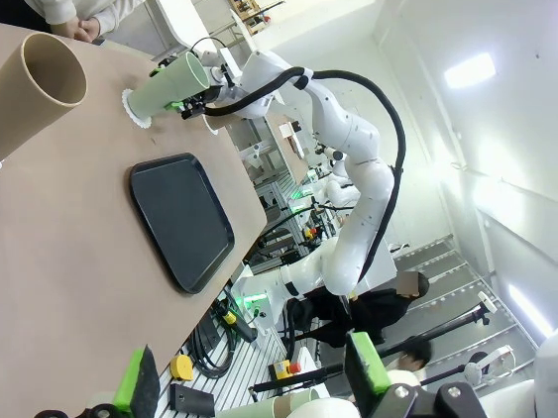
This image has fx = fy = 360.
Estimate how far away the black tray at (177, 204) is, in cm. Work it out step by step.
Physical size ~ 26.3 cm
Edge pixels: (156, 160), (211, 275)
Apparent size = sqrt((211 - 156)**2 + (275 - 160)**2) = 127 px
Depth = focal length * physical size / apparent size = 360 * 26.3 / 127 = 74.6 cm
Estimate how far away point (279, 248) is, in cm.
297.6
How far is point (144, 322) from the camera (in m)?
0.51
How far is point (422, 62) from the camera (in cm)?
364.7
